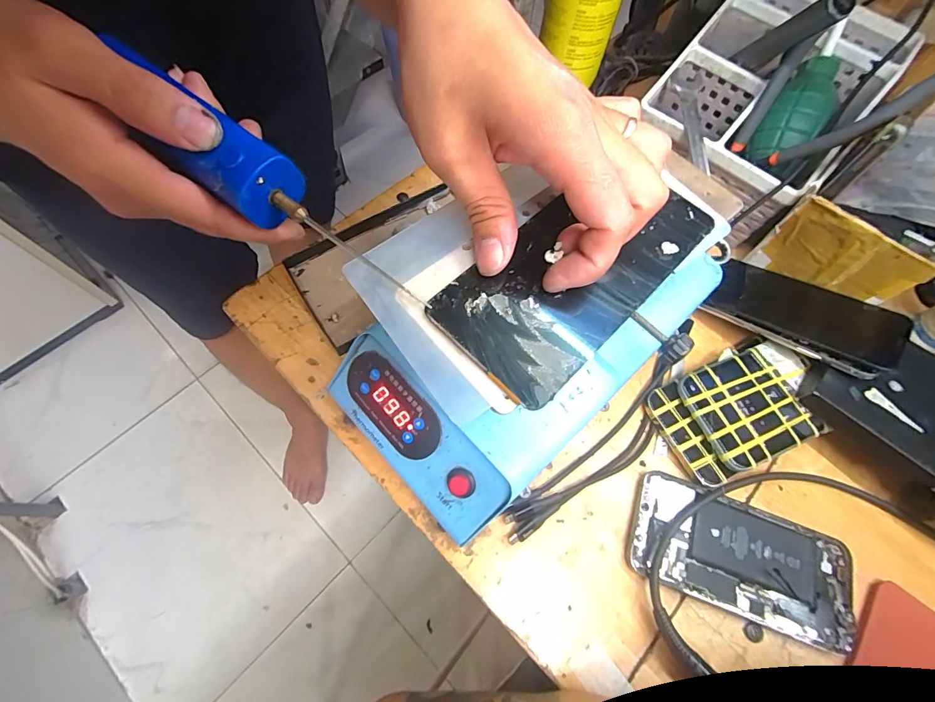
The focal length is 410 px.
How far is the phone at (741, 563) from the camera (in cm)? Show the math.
Edges: (633, 520), (853, 604)
Physical size parallel to the image plane ~ 15.7 cm
Apparent size = sqrt((853 - 633)**2 + (604 - 520)**2) = 235 px
Depth = focal length * physical size / apparent size = 410 * 15.7 / 235 = 27.4 cm
